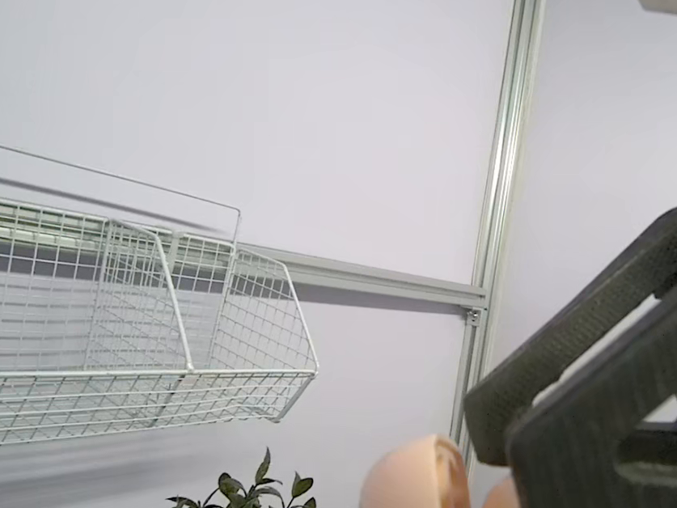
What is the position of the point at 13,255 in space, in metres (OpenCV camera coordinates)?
(-0.225, 0.006, 0.501)

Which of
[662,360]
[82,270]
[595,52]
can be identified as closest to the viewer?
[662,360]

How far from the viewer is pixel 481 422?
10.9 centimetres

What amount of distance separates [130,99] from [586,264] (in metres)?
0.592

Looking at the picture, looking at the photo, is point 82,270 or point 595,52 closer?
point 82,270

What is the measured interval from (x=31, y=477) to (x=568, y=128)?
2.494 ft

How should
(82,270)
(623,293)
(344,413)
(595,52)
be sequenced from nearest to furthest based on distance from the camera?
(623,293)
(82,270)
(344,413)
(595,52)

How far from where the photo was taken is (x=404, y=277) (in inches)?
29.33

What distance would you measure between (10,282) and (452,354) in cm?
56.9

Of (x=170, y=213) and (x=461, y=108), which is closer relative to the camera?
(x=170, y=213)

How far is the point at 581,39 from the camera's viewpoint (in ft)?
2.699

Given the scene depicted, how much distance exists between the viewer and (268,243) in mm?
635

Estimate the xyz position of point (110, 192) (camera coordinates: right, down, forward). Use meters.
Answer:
(-0.172, -0.043, 0.533)

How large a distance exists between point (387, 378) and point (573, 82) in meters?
0.518

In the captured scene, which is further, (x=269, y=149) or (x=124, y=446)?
(x=269, y=149)

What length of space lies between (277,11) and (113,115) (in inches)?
7.65

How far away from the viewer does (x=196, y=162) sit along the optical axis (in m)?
0.583

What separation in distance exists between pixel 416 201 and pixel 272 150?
0.750 feet

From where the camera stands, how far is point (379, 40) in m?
0.719

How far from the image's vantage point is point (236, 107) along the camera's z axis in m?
0.605

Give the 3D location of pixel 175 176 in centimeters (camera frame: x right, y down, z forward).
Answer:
(-13.3, -6.1, 56.9)

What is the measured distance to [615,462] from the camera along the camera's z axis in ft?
0.221

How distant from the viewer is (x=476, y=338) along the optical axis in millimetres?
878
